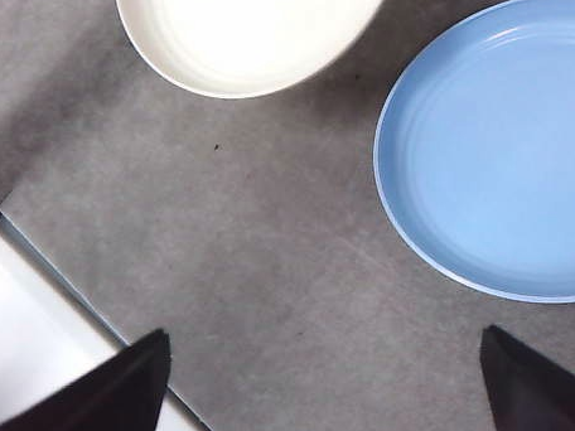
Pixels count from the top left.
- Relative to where the hand is now, is the white plate @ (241, 3) left or right? Answer in a sentence.
- Pretty sure it's left.
- Which direction and how far sideways to align the fingertips with the blue plate @ (546, 143)? Tell me briefly.
- For the blue plate @ (546, 143): 0.135 m right.
- With 0.5 m more along my pointing direction, would I still be short of the blue plate @ (546, 143)? Answer yes or no.
- No
- To aim straight at the white plate @ (241, 3), how far up or down in the gripper's own frame should the gripper travel? Answer in a sentence.
- Moving 0.063 m up aligns it.
